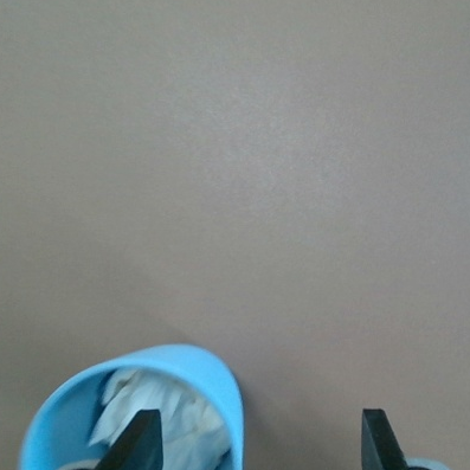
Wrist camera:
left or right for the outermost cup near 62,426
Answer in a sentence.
I'd say left.
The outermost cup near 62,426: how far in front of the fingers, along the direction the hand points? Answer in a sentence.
The outermost cup near 62,426 is 0.012 m ahead.
